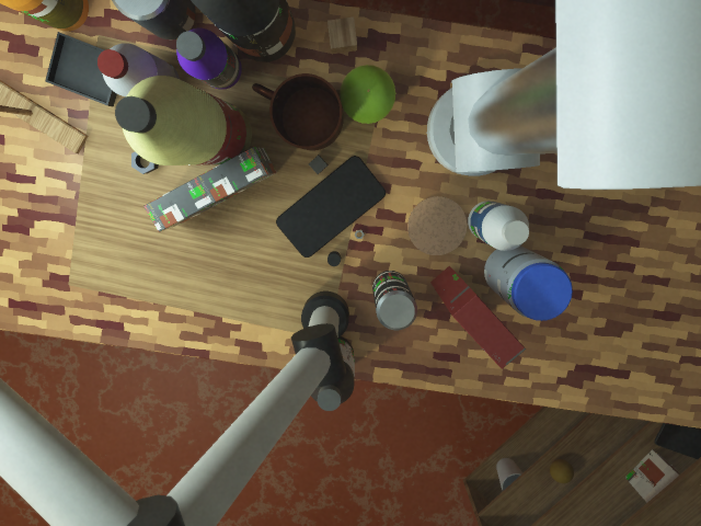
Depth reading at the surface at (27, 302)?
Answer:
80.3 cm
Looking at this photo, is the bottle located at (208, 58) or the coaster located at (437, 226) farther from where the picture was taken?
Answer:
the coaster
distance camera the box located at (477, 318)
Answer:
62.0 cm
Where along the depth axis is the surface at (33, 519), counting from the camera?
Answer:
182.4 cm
